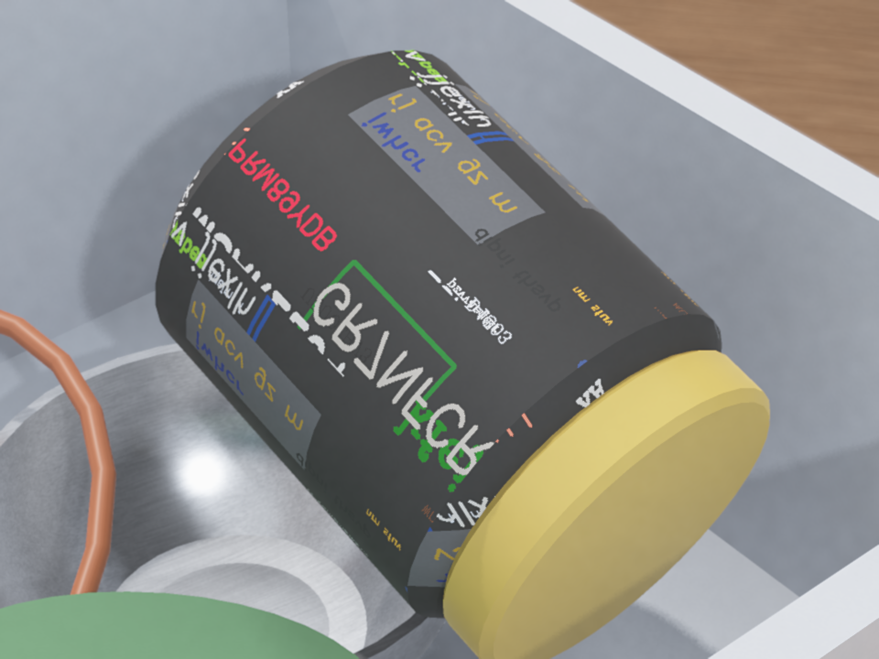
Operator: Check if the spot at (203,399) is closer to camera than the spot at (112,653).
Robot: No
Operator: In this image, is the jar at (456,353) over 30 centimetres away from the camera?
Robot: Yes
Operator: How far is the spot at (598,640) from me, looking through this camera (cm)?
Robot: 52.6 centimetres
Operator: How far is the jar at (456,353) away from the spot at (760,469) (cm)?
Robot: 13.6 centimetres
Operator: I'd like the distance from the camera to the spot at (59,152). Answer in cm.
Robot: 58.6 centimetres
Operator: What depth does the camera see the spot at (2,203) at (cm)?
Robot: 58.2 centimetres
